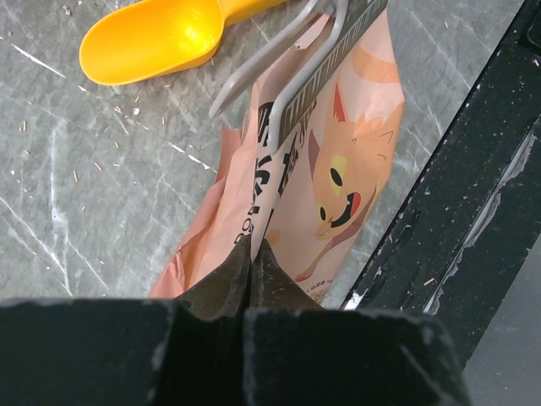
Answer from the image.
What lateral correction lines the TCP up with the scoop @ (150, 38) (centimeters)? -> 9.7 centimeters left.
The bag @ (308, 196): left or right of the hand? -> That's right.
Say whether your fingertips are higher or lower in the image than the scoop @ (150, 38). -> The fingertips are lower in the image.
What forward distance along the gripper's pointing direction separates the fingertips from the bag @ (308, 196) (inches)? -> 1.2 inches along the approach axis.
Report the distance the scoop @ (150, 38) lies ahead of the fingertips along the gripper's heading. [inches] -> Around 7.9 inches to go.
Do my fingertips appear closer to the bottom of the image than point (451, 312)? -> No.
